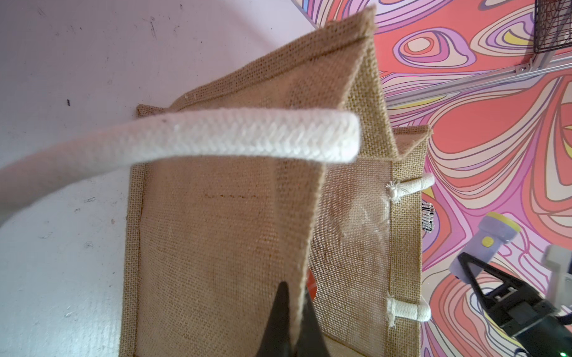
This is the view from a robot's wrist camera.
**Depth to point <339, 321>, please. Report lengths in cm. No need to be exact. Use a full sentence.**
The depth of point <339, 321> is 25 centimetres.

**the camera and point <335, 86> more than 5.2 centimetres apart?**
Yep

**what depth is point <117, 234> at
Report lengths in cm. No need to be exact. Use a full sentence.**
From the lens, point <117, 234> is about 21 centimetres away.

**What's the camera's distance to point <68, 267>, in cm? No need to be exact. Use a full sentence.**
The camera is separated from point <68, 267> by 19 centimetres.

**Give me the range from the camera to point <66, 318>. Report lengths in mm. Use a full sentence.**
In this image, the depth of point <66, 318> is roughly 185 millimetres.

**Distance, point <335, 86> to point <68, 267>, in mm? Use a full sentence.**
Point <335, 86> and point <68, 267> are 257 millimetres apart.

